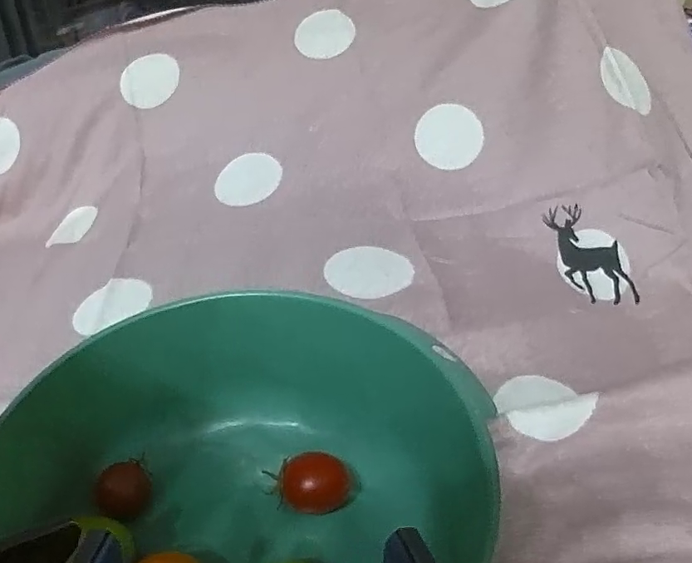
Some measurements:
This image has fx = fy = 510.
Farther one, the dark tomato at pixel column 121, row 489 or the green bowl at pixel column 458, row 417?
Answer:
the dark tomato
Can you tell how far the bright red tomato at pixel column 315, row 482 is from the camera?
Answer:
0.215 meters
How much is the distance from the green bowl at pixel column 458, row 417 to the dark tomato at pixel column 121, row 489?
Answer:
0.160 meters
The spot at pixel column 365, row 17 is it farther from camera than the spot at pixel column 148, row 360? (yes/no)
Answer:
yes
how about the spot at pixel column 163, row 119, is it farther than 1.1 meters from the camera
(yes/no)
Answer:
no
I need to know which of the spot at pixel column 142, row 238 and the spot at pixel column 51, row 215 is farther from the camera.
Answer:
the spot at pixel column 51, row 215
